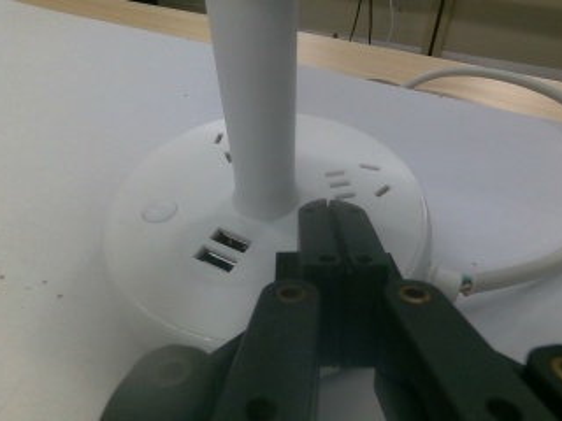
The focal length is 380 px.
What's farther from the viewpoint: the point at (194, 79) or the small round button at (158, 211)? The point at (194, 79)
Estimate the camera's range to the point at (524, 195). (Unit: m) 0.176 m
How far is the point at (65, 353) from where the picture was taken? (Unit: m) 0.130 m
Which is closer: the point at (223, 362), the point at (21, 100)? The point at (223, 362)
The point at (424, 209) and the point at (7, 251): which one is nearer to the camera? The point at (424, 209)
